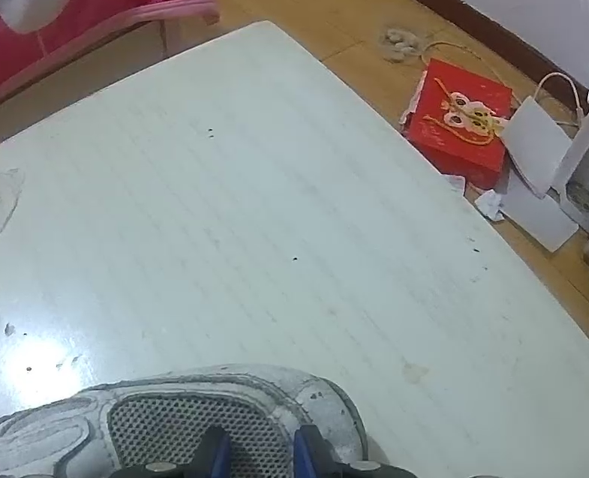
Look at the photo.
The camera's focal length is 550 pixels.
Find the distance between pixel (x=316, y=112) and the camera. Answer in mm. Number only. 303
Tell me how far it is between pixel (x=178, y=447) and pixel (x=357, y=393). Answer in mm. Number only. 92
Would pixel (x=178, y=447) be farther from the viewpoint than pixel (x=118, y=305)? Answer yes or no. no
What's the range from the camera to pixel (x=205, y=220) (mm)? Number only. 263
What's the distance to pixel (x=357, y=393) from the camera position (mm)? Number only. 222
Depth to pixel (x=390, y=40), please. Answer in mm. Number only. 1208
